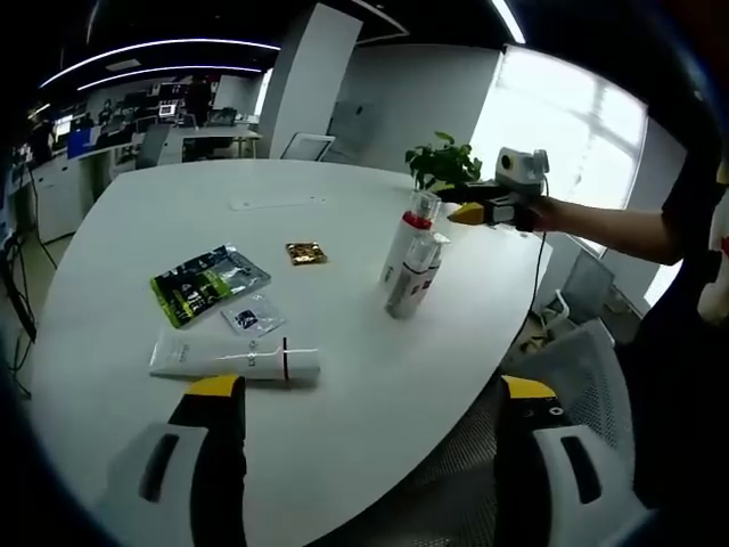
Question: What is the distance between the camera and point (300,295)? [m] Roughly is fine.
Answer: 0.33 m

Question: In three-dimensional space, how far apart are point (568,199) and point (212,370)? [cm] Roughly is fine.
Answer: 267 cm

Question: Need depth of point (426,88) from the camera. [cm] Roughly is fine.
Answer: 231 cm

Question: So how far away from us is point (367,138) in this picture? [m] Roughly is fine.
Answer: 3.09 m

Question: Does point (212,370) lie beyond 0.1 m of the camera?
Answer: yes

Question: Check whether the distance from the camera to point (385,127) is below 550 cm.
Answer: yes

